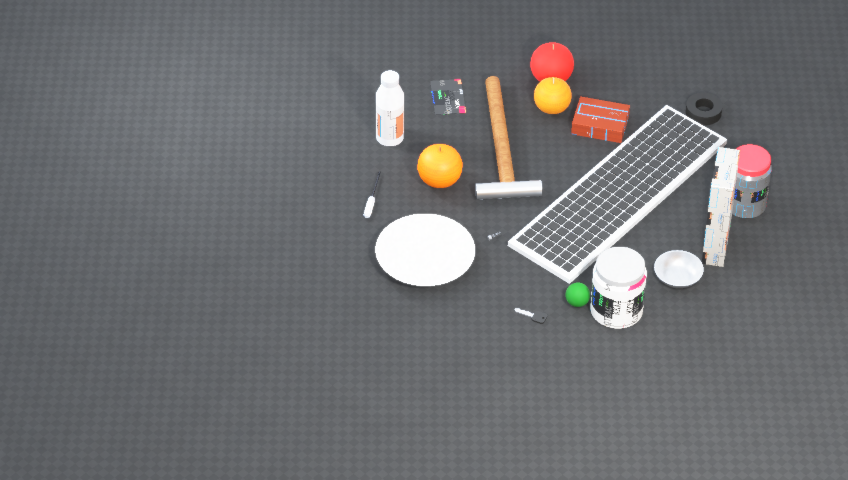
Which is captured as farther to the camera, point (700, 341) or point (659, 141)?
point (659, 141)

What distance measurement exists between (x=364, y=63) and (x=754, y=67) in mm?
687

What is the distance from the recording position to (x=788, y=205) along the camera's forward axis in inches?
184.52

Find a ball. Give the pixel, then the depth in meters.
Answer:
(577, 294), 4.494 meters

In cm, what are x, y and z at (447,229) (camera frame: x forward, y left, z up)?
(462.2, -3.9, 1.7)

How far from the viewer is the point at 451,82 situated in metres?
4.885

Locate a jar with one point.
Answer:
(752, 181)

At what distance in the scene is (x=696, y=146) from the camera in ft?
15.624

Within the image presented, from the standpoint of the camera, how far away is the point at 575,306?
450.9 cm

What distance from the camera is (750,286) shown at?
4.558 metres

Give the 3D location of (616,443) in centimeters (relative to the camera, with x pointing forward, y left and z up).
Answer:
(432.6, -29.8, -31.5)

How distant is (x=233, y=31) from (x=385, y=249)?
61.1 centimetres

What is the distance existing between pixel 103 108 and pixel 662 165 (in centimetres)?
96.9

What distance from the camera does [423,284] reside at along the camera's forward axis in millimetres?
4527

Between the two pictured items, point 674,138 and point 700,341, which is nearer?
point 700,341

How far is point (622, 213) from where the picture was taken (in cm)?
464.6

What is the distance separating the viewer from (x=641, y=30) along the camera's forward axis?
498.6 cm

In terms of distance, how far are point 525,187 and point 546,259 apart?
15.9cm
